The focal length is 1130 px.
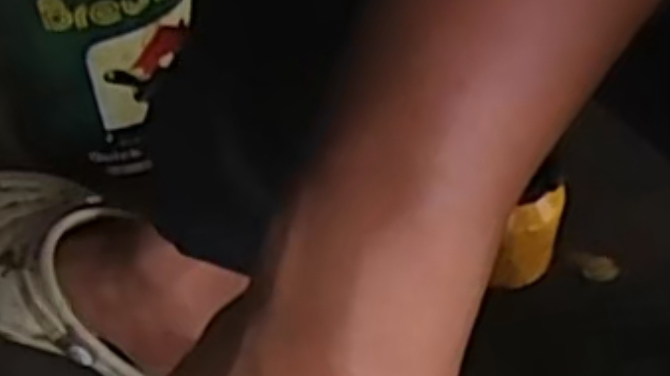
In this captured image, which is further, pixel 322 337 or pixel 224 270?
pixel 224 270

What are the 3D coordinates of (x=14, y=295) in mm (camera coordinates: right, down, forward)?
(-201, 67, 692)

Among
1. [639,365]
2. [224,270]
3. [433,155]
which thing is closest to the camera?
[433,155]

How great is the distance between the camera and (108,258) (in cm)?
64.6

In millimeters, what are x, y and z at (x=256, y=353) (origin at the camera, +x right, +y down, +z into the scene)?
(-20, 42, 282)

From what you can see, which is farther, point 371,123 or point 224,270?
point 224,270

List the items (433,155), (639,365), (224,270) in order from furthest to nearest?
1. (639,365)
2. (224,270)
3. (433,155)

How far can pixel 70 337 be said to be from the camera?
0.67 m

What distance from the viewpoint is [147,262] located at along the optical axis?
2.028 feet

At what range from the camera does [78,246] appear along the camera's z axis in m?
0.67

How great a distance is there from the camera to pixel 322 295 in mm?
269

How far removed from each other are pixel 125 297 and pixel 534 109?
0.41 meters

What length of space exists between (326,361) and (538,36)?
0.294 feet

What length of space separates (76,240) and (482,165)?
45.5 cm

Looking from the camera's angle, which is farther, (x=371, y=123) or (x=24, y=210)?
(x=24, y=210)

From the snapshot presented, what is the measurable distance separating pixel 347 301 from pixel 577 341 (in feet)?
1.59

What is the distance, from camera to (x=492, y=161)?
266 mm

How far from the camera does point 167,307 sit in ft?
2.06

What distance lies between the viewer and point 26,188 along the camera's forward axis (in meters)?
0.77

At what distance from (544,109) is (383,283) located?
0.06 m

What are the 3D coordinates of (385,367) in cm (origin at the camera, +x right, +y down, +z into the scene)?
(1.2, 4.3, 26.9)

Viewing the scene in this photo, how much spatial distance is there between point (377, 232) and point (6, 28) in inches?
20.65

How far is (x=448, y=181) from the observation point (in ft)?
0.87
